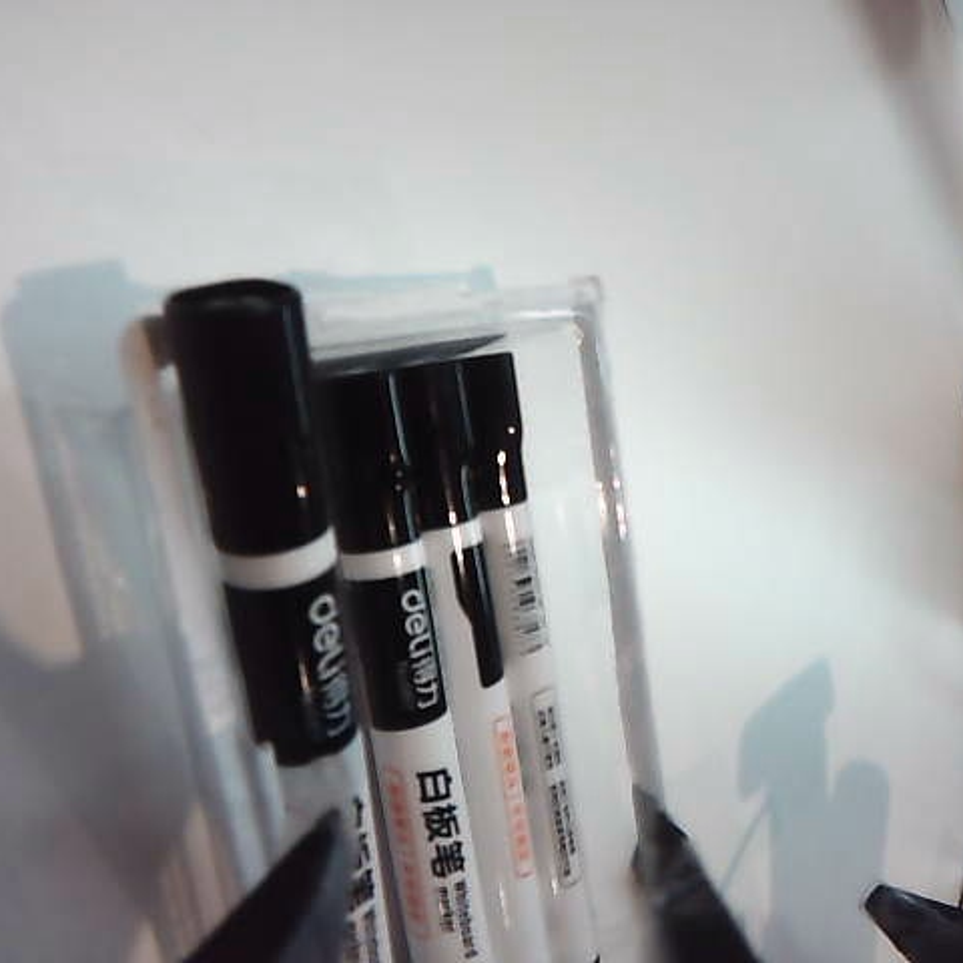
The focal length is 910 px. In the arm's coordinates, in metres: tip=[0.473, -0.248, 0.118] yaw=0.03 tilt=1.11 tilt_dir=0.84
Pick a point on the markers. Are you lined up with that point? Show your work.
Markers: pixel (420, 663)
Going straight down, the gripper lands at: (125, 785)
Offset right in the picture: about 0.042 m
Offset up in the picture: about 0.019 m
Picture right, in the arm's axes = (cos(yaw), sin(yaw)) = (cos(0.03), sin(0.03)) = (1.000, 0.030)
Picture up, in the arm's axes = (-sin(yaw), cos(yaw)) = (-0.030, 1.000)
Move = offset right * picture right + offset up * picture up = 0.042 * (1.000, 0.030) + 0.019 * (-0.030, 1.000) = (0.041, 0.020) m
Goal = tip + move = (0.473, -0.248) + (0.041, 0.020) = (0.514, -0.228) m
Distance to move = sqrt(0.041^2 + 0.020^2) = 0.046 m
Lined up (within 0.02 m)? 0.046 >= 0.02, so no
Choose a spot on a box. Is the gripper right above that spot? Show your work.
Box: pixel (602, 504)
Going straight down, the gripper lands at: (125, 785)
Offset right in the picture: about 0.115 m
Offset up in the picture: about 0.060 m
Picture right, in the arm's axes = (cos(yaw), sin(yaw)) = (cos(0.03), sin(0.03)) = (1.000, 0.030)
Picture up, in the arm's axes = (-sin(yaw), cos(yaw)) = (-0.030, 1.000)
Move = offset right * picture right + offset up * picture up = 0.115 * (1.000, 0.030) + 0.060 * (-0.030, 1.000) = (0.113, 0.063) m
Goal = tip + move = (0.473, -0.248) + (0.113, 0.063) = (0.586, -0.185) m
Distance to move = sqrt(0.113^2 + 0.063^2) = 0.129 m
Lined up (within 0.02 m)? 0.129 >= 0.02, so no
